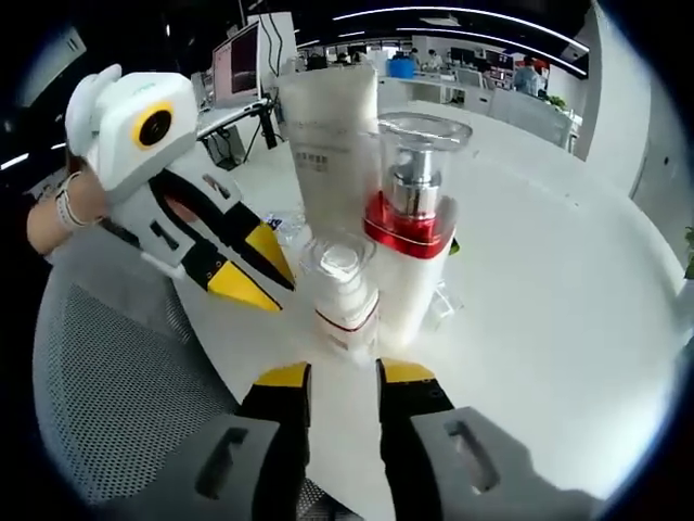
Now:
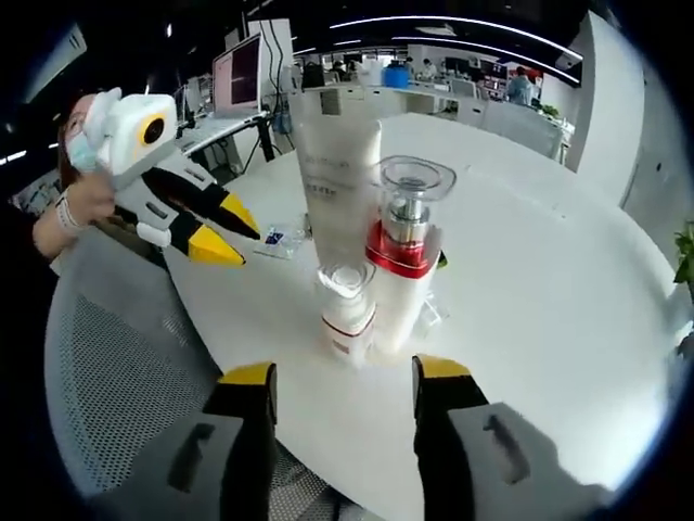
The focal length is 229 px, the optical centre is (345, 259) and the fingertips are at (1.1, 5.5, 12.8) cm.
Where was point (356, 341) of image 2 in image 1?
[355, 336]
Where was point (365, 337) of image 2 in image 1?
[367, 331]
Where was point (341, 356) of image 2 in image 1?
[340, 352]
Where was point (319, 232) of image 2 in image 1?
[312, 210]
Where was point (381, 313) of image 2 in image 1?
[385, 302]
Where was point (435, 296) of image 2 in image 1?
[447, 285]
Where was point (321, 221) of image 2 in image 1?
[314, 196]
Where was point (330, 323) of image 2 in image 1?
[324, 316]
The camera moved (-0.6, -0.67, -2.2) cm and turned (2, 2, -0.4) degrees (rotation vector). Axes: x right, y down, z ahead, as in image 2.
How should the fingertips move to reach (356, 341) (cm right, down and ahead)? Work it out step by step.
Match in image 1: (355, 336)
Lens distortion: small
Corrected for the turn = (355, 336) rotated by (-2, -2, 0.4) degrees = (347, 345)
Shift in x = 347 - 356 = -9 px, too small to triangulate
Depth ≈ 13.9 cm
Right of the camera ≈ 0.7 cm
Down from the camera ≈ 5.2 cm
From the fingertips = (right, down, depth) - fingertips = (0.7, 5.2, 13.9) - (1.1, 5.5, 12.8) = (-0.4, -0.3, 1.1) cm
Would the fingertips close on that exact spot? maybe
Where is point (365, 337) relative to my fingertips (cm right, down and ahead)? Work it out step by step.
Match in image 1: (367, 331)
Lens distortion: small
Corrected for the turn = (367, 331) rotated by (-2, -2, 0.4) degrees = (359, 340)
Shift in x = 359 - 365 = -6 px, too small to triangulate
Depth ≈ 14.5 cm
Right of the camera ≈ 1.4 cm
Down from the camera ≈ 5.1 cm
From the fingertips = (right, down, depth) - fingertips = (1.4, 5.1, 14.5) - (1.1, 5.5, 12.8) = (0.3, -0.4, 1.7) cm
Would the fingertips close on that exact spot? no
